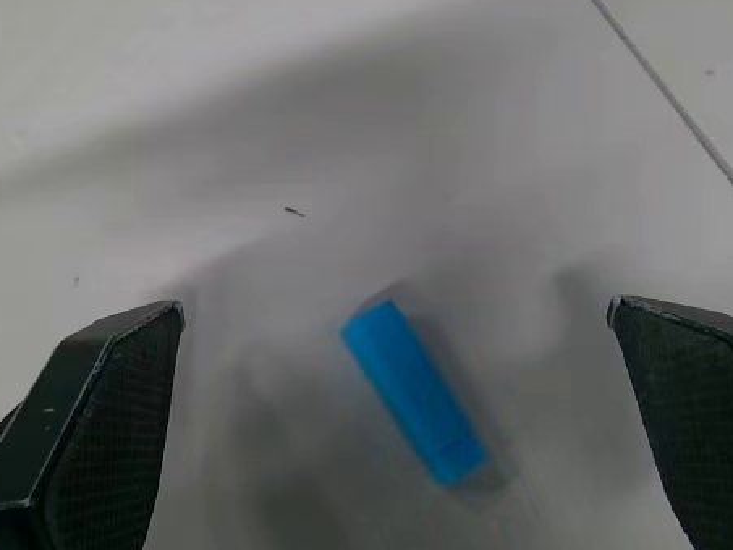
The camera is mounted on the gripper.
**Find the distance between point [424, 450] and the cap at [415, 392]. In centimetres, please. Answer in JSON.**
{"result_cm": 1.0}

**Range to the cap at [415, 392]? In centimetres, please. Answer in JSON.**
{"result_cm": 11.2}

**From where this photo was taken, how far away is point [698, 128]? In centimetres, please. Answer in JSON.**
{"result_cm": 16.0}

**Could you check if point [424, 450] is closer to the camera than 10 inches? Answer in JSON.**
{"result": true}

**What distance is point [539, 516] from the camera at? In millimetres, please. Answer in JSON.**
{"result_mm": 111}

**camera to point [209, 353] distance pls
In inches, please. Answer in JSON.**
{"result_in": 4.4}

